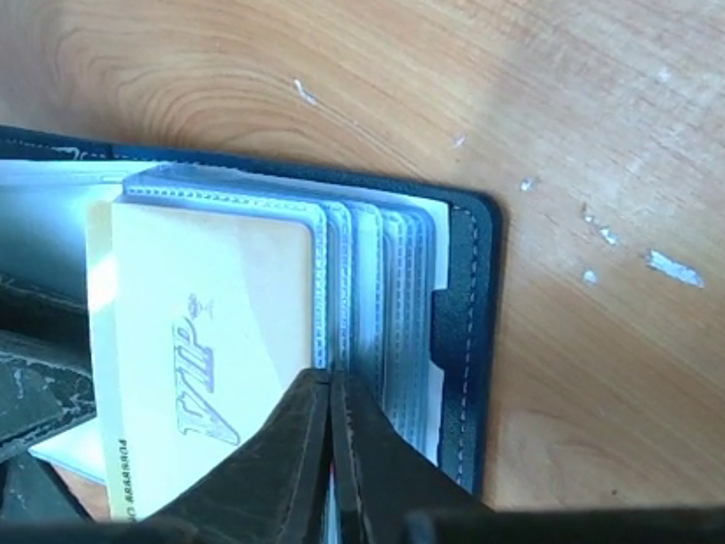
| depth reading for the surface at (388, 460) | 9 centimetres |
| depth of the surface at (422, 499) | 8 centimetres |
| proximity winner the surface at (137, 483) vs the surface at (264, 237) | The surface at (264, 237) |
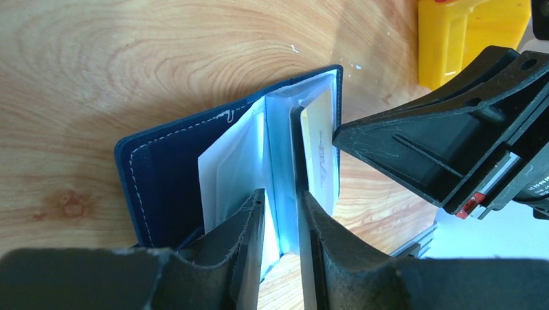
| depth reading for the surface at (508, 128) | 16 centimetres |
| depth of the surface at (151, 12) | 10 centimetres |
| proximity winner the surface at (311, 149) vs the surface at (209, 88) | The surface at (209, 88) |
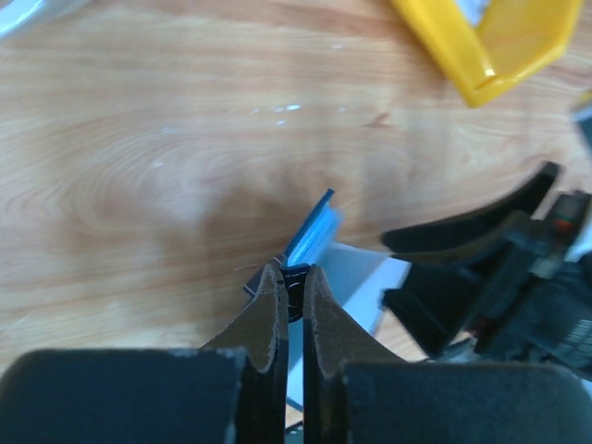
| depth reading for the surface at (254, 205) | 24 centimetres |
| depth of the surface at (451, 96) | 33 centimetres |
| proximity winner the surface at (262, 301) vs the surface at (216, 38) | The surface at (262, 301) |
